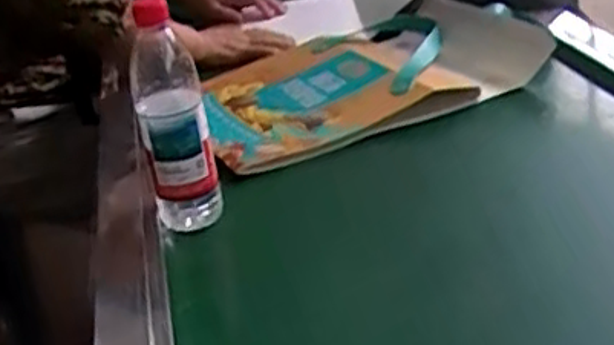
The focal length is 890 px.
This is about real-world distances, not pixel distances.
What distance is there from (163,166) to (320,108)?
0.267 metres

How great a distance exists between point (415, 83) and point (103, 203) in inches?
18.70

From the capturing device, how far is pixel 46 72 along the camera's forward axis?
48.44 inches

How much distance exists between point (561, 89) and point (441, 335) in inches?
14.71

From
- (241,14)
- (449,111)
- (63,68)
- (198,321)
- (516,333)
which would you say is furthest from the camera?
(241,14)

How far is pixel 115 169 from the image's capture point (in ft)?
3.720

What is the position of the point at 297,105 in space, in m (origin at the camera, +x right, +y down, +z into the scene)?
(-0.011, -0.080, 1.052)

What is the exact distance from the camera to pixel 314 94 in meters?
1.063

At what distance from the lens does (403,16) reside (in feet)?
4.196

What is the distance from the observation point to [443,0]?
1.212 metres

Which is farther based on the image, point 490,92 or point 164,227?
point 490,92

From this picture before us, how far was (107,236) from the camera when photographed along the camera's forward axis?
1270 mm

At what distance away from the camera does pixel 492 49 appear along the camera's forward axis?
4.020 feet

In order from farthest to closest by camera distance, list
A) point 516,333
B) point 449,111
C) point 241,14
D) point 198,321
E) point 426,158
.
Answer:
point 241,14
point 449,111
point 426,158
point 198,321
point 516,333

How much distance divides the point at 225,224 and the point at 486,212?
24.9 centimetres

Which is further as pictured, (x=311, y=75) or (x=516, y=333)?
(x=311, y=75)

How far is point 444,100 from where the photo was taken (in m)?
1.019

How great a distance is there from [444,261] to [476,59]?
0.478m

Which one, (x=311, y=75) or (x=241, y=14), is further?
(x=241, y=14)

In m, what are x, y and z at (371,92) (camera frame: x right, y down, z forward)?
(0.075, -0.092, 1.026)

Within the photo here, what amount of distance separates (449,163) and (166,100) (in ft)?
0.955

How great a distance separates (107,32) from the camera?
103.5cm

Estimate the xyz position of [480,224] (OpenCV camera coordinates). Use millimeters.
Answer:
(160, 48, 822)
